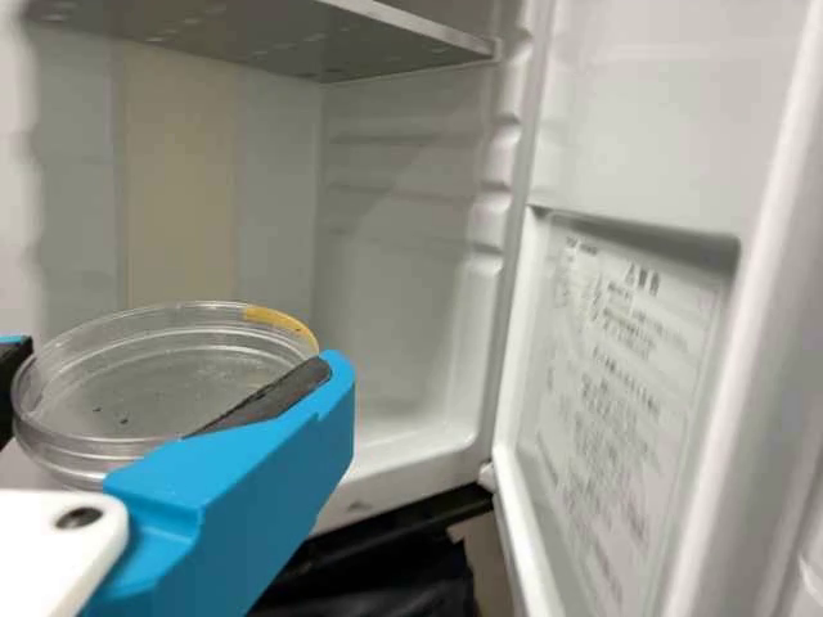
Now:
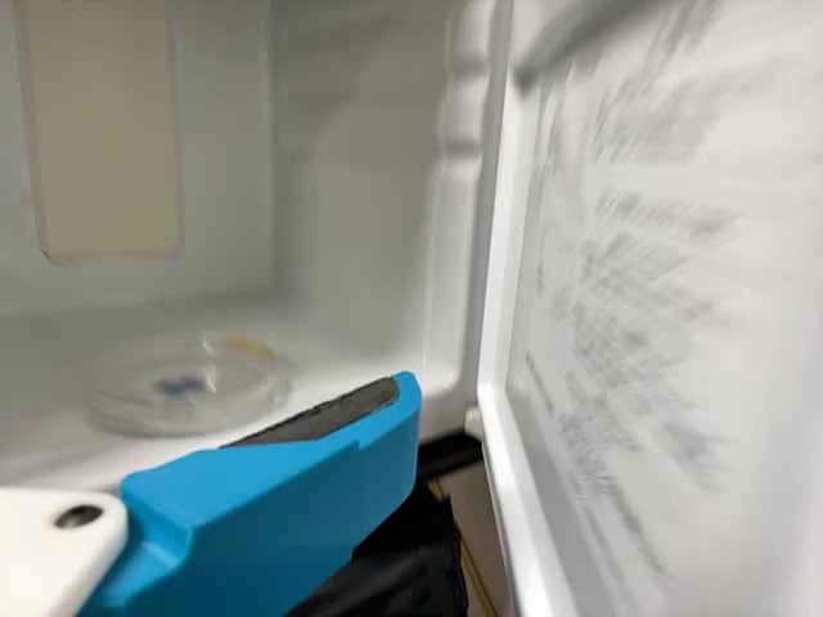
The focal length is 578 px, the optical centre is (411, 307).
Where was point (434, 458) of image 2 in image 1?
[452, 506]
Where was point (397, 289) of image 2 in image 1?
[425, 356]
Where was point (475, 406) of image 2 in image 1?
[489, 462]
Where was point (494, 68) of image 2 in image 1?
[515, 194]
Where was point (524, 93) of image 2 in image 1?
[538, 221]
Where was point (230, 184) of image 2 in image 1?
[280, 251]
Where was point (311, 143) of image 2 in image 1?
[354, 222]
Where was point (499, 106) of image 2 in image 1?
[518, 226]
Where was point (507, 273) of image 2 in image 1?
[521, 356]
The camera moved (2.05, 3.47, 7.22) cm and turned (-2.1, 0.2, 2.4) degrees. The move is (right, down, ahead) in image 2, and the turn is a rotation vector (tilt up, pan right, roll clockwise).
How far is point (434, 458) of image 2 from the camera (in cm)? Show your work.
Same point in image 1: (452, 506)
Lens distortion: small
With the camera's turn undone = (452, 506) rotated by (2.1, -0.2, -2.4) degrees = (457, 481)
Disparity in x = 457 - 434 = 23 px
Pixels from centre = 457 - 411 = 46 px
Depth = (focal length · move right - pixels from centre · move ahead) / disparity = (578 · 2.05 - 46 · 7.22) / 23 = (1184.9 - 332.12) / 23 = 852.78 / 23 = 37.1 cm
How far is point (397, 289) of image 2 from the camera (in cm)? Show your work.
Same point in image 1: (425, 356)
Lens distortion: small
With the camera's turn undone = (425, 356) rotated by (2.1, -0.2, -2.4) degrees = (425, 334)
Disparity in y = 334 - 289 = 45 px
Pixels from centre = 334 - 307 = 27 px
Depth = (focal length · move down - pixels from centre · move ahead) / disparity = (578 · 3.47 - 27 · 7.22) / 45 = (2005.66 - 194.94) / 45 = 1810.72 / 45 = 40.2 cm
